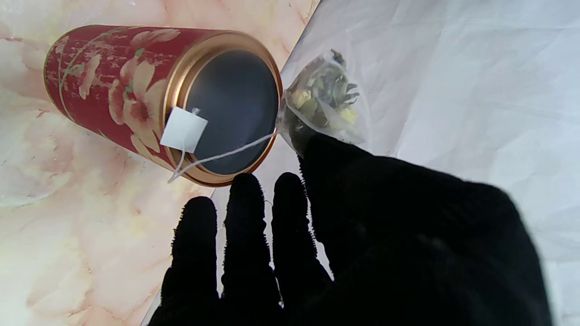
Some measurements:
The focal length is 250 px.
Out of the tea bag located at (323, 97) and point (383, 127), the one further from the camera is point (383, 127).
Out of point (127, 174) and the paper tag located at (184, 131), the one further from the camera is point (127, 174).
As for point (65, 46) and point (411, 117), the farther away is point (411, 117).
The estimated distance from the paper tag located at (184, 131) to the tea bag located at (323, 97) is 7 cm.
The distance between the lens and point (245, 168) is 18 cm.
